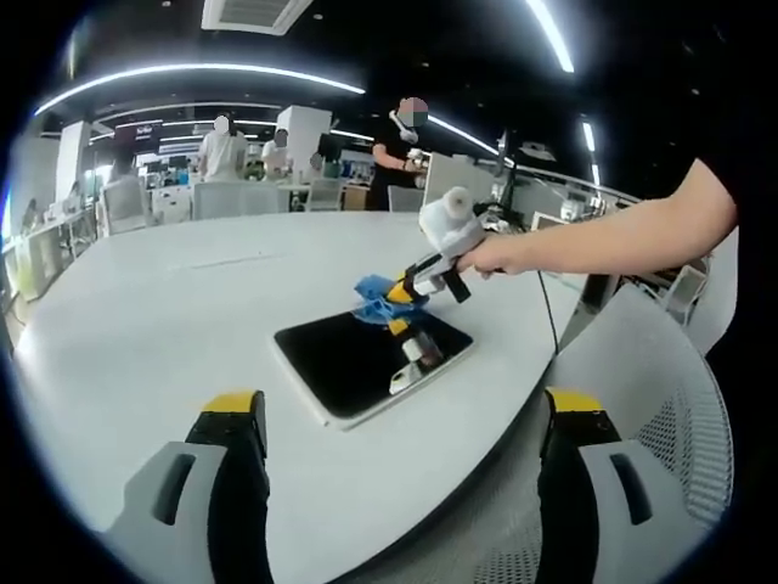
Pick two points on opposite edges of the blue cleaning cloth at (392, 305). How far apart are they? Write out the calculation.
True size: about 9.4 cm
Opposite edges: (360, 295), (416, 313)
Apparent size = sqrt((416 - 360)^2 + (313 - 295)^2) = 59 px
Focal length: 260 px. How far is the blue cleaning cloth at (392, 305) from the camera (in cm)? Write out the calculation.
Distance = focal length * true size / apparent size = 260 * 9.4 / 59 = 41.4 cm
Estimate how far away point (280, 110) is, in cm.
458.7
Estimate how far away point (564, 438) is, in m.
0.06
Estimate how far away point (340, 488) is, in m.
0.15
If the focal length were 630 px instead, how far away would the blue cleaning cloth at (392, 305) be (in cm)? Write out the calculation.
Distance = focal length * true size / apparent size = 630 * 9.4 / 59 = 100.4 cm
